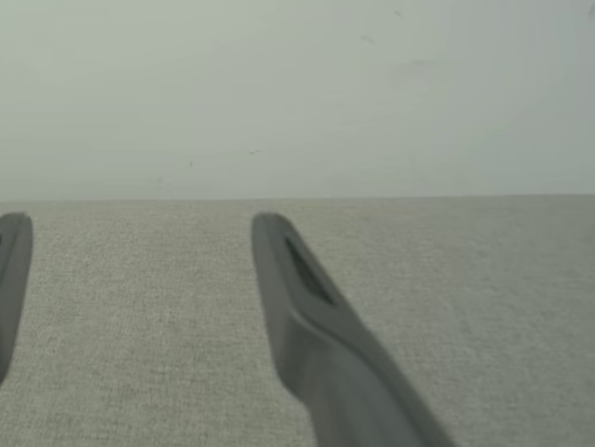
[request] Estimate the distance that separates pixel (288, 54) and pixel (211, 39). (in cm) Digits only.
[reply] 7.8
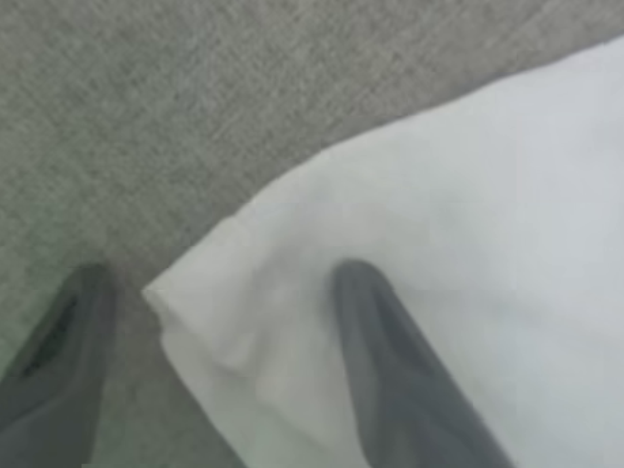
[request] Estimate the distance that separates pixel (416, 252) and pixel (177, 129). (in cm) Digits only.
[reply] 4.0
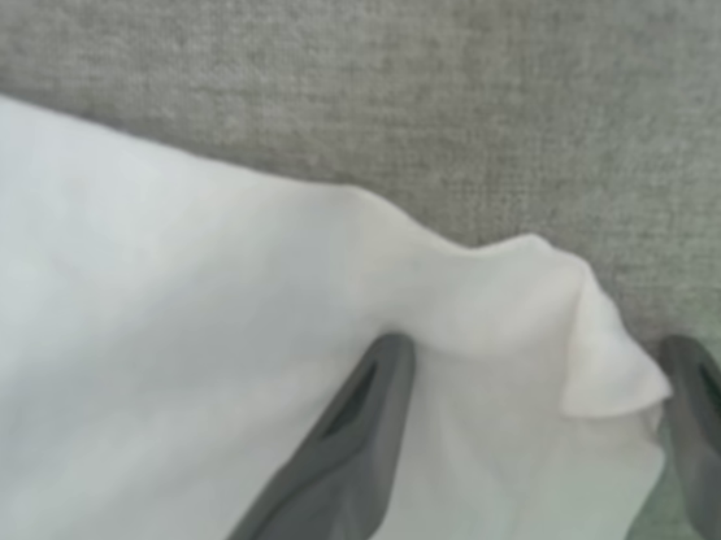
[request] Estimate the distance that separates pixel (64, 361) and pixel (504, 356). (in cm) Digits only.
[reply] 6.1
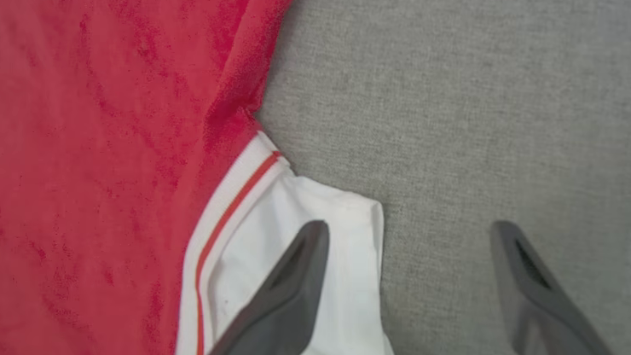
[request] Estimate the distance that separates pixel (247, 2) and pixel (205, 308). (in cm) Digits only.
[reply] 13.7
